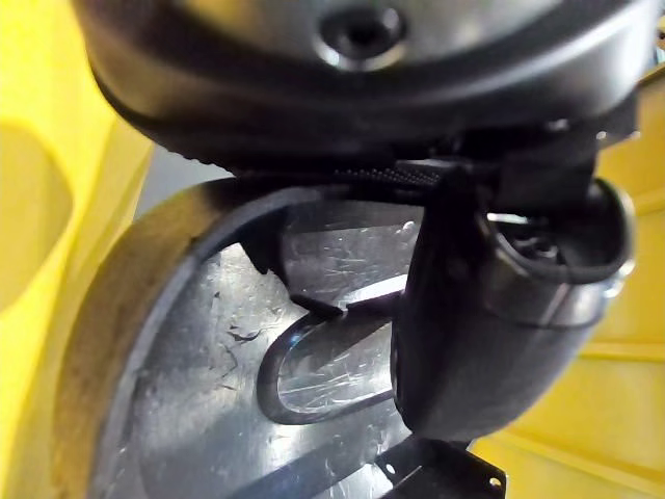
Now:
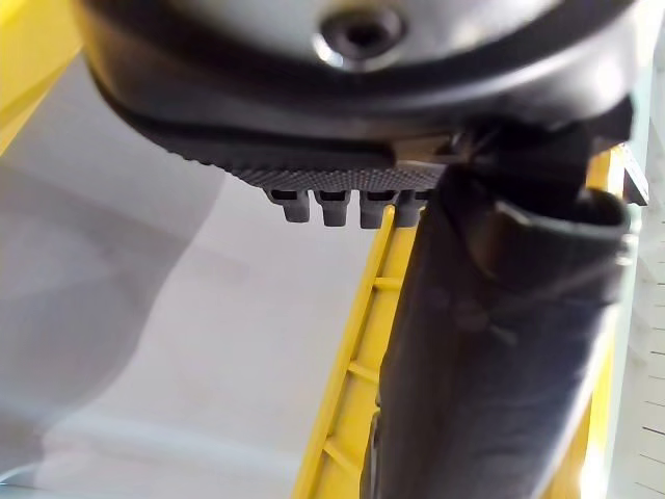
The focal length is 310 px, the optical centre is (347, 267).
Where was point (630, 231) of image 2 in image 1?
moved
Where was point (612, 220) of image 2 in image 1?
on the gripper
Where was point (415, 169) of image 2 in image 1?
on the gripper
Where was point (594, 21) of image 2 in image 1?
on the gripper
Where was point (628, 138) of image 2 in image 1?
moved
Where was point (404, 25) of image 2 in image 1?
on the gripper
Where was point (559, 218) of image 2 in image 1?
on the gripper
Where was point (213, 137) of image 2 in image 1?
on the gripper
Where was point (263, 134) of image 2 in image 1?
on the gripper
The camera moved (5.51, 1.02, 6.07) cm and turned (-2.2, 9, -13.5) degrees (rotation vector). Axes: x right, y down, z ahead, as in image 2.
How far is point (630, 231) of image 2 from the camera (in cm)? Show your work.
Same point in image 1: it moved, so can't triangulate
Estimated depth: about 4.6 cm
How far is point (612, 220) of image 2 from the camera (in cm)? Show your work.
Same point in image 1: it moves with the camera, so can't triangulate
Estimated depth: about 4.8 cm
